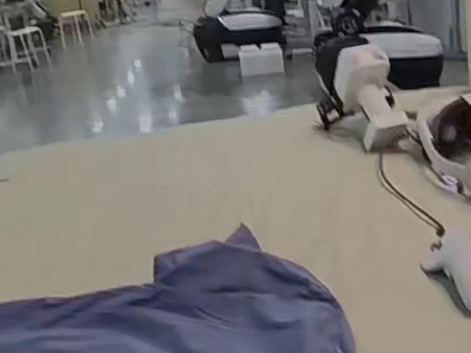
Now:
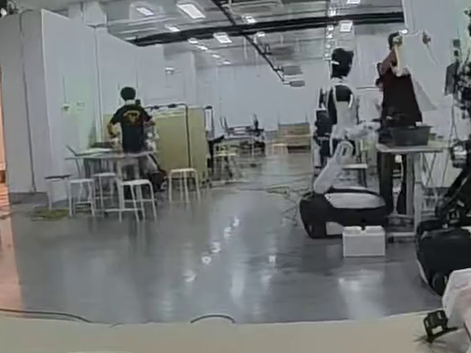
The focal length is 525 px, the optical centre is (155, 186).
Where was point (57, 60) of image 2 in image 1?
out of view
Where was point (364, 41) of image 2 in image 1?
out of view
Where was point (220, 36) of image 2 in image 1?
out of view
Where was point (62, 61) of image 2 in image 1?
out of view
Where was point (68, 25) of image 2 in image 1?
out of view
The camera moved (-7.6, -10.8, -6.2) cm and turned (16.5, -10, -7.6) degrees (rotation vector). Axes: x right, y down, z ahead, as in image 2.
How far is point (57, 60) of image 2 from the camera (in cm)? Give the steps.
In image 1: out of view, so can't triangulate
Depth: about 785.1 cm
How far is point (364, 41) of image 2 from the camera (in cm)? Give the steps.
In image 1: out of view, so can't triangulate
Depth: about 783.1 cm
